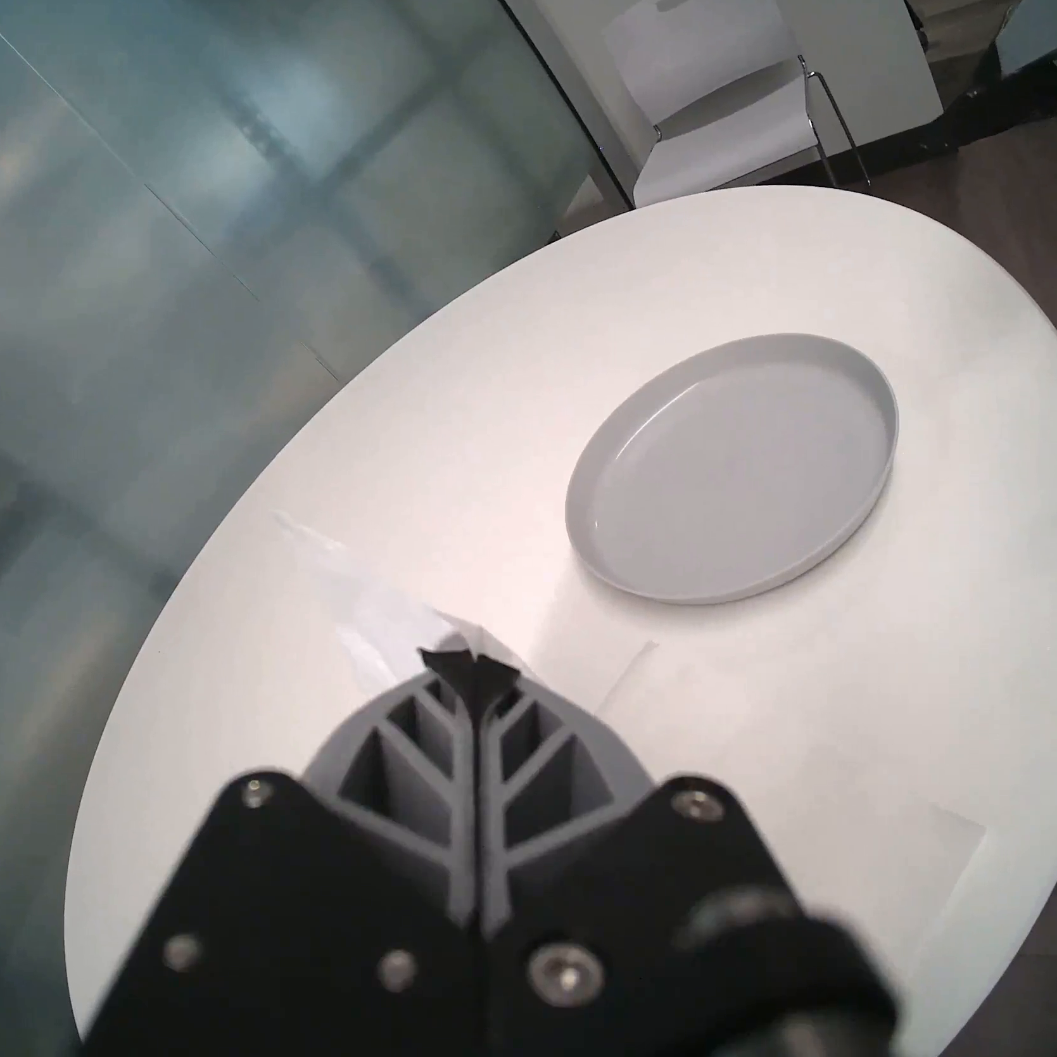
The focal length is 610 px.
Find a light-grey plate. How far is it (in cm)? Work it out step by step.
Position in the image: (744, 460)
Edges: (584, 562), (886, 380)
Span in pixels = sqrt((886 - 584)^2 + (562 - 380)^2) = 353 px
Real span: about 18.1 cm
Depth = focal length * real span / span in pixels = 610 * 18.1 / 353 = 31.3 cm
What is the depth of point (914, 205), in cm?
148.7
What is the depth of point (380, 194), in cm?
122.0
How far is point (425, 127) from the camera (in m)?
1.329
